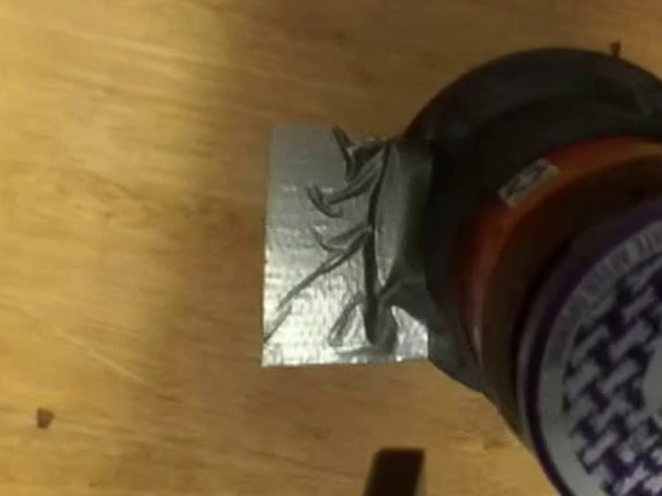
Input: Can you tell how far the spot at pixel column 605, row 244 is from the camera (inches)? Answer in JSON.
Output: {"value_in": 6.6}
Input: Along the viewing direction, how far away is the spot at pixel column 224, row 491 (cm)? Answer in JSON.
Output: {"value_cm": 31.9}
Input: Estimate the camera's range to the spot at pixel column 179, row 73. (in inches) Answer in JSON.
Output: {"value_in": 11.6}
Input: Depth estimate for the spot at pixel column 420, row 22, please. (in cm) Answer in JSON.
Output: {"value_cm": 29.2}
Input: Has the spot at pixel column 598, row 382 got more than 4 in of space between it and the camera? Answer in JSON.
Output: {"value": true}
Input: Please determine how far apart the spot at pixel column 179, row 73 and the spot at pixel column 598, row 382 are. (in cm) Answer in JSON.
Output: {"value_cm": 16.5}
